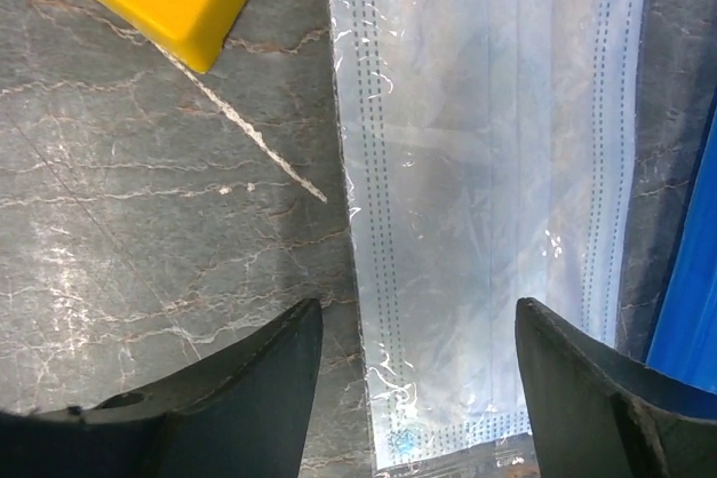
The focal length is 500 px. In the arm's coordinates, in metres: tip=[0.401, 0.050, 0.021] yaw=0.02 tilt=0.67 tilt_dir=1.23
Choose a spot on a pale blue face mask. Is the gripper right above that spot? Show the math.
Pale blue face mask: at (487, 61)
Going straight down, the gripper lands at: (409, 294)
Error right in the picture ~ 0.023 m
Error up in the picture ~ 0.072 m
Picture right, in the arm's axes = (cos(yaw), sin(yaw)) = (cos(0.02), sin(0.02)) = (1.000, 0.020)
Picture up, in the arm's axes = (-sin(yaw), cos(yaw)) = (-0.020, 1.000)
Move = error right * picture right + error up * picture up = 0.023 * (1.000, 0.020) + 0.072 * (-0.020, 1.000) = (0.022, 0.072) m
Goal = tip + move = (0.401, 0.050) + (0.022, 0.072) = (0.423, 0.122) m
Length of the move = sqrt(0.022**2 + 0.072**2) = 0.075 m
Lined up (within 0.02 m)? 0.075 >= 0.02, so no
